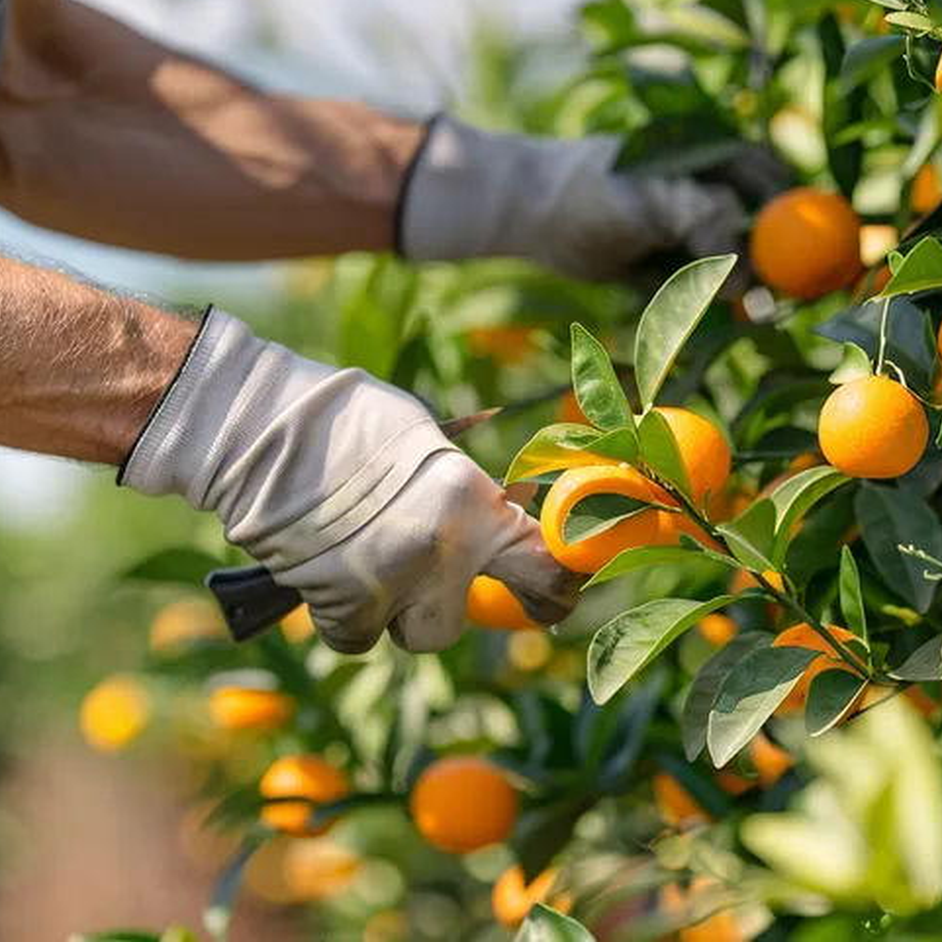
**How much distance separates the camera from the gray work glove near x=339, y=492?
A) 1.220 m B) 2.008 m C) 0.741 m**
A

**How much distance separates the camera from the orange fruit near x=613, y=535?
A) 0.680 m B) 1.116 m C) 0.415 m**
B

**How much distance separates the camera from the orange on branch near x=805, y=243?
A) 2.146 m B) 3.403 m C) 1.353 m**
C

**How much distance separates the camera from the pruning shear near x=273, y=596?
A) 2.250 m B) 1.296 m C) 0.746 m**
B

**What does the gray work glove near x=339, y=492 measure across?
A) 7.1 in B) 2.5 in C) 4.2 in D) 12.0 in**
C

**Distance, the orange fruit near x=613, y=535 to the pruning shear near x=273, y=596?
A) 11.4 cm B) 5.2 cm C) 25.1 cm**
C

